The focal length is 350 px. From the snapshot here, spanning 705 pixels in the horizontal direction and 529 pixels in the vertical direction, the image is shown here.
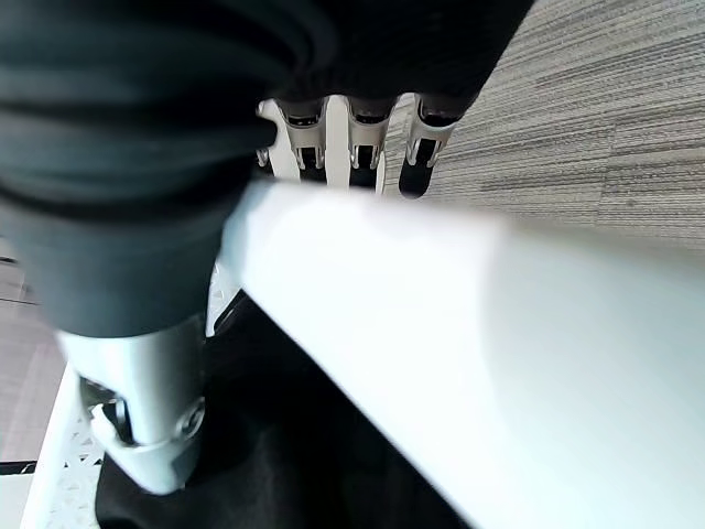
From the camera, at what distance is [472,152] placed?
69.5 cm

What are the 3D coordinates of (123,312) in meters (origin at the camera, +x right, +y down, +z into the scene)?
(-0.049, 0.007, 0.080)

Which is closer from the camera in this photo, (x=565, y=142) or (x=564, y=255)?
(x=564, y=255)

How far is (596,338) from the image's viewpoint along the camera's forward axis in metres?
0.069

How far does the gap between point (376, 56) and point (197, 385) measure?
4.19 inches

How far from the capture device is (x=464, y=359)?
7.3cm

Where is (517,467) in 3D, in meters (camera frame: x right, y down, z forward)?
(0.035, 0.037, 0.068)

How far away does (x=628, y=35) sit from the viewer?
501mm

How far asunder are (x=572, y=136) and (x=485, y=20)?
624 millimetres

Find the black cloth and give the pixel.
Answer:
(296, 463)

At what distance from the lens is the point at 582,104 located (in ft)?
1.806

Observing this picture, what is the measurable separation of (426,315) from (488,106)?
0.740m

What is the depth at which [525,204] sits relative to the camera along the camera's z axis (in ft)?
2.003

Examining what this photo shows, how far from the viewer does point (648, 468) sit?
0.061 m

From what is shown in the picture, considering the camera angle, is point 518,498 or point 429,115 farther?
point 429,115

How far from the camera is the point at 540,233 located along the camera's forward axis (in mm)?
78

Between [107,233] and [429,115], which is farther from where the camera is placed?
[429,115]

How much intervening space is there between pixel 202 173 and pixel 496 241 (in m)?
0.057
